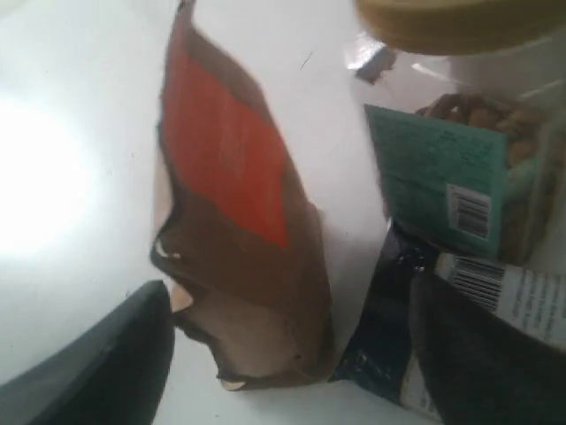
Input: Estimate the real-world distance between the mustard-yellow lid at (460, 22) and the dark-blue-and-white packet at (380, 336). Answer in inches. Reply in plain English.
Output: About 5.8 in.
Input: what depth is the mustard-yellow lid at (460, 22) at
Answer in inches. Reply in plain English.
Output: 5.6 in from the camera.
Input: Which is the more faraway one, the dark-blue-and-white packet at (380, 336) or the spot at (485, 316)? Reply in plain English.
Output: the dark-blue-and-white packet at (380, 336)
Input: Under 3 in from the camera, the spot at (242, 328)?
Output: no
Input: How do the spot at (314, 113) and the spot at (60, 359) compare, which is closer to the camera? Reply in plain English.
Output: Pretty sure it's the spot at (60, 359).
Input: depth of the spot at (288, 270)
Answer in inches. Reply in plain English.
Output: I'd estimate 7.3 in.
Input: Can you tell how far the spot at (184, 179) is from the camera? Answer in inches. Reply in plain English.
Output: I'd say 5.4 in.
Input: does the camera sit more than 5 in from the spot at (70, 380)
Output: no
